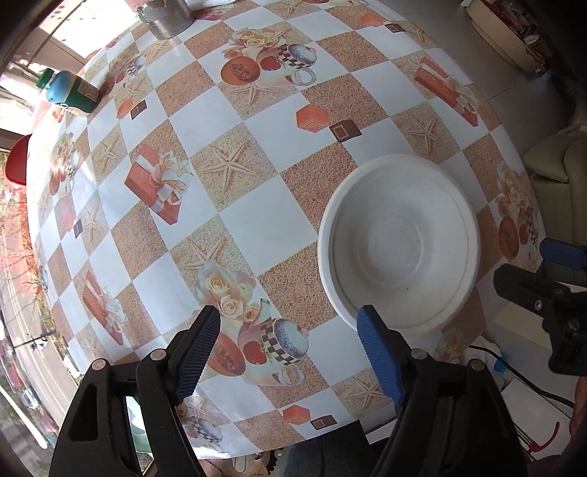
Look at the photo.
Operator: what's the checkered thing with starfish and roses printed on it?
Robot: a tablecloth
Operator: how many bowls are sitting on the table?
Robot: one
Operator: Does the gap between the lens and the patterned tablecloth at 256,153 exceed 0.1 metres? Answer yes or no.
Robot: Yes.
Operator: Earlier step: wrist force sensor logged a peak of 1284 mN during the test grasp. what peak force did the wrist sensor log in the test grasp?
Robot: 1284 mN
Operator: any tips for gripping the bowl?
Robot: pinch the rim gently, don't crush it
